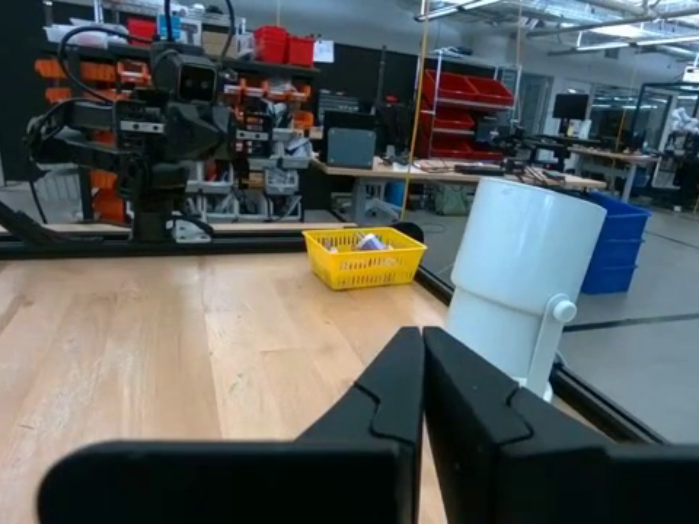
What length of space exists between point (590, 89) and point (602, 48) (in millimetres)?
406

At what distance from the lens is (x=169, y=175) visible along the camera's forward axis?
0.684 meters

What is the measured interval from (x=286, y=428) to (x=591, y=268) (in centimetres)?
306.8

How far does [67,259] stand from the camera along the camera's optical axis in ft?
2.251

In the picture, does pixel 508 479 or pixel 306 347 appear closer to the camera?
pixel 508 479

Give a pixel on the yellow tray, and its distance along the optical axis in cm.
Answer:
(364, 258), 64.4 cm

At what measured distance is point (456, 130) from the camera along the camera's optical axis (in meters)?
3.782

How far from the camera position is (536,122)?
4.984m

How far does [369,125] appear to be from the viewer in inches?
93.07

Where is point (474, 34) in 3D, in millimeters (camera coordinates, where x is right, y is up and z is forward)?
(1282, 2336, 4785)

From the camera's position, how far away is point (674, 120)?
15.769 feet

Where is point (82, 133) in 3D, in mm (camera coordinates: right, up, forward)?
(-420, 203, 763)

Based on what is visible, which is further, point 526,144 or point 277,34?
point 526,144

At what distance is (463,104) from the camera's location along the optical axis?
12.816ft

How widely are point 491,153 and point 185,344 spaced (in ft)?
11.859

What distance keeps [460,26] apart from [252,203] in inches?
138.37

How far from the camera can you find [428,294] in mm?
667

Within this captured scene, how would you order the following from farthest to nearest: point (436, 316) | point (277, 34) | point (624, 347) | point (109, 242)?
point (624, 347)
point (277, 34)
point (109, 242)
point (436, 316)
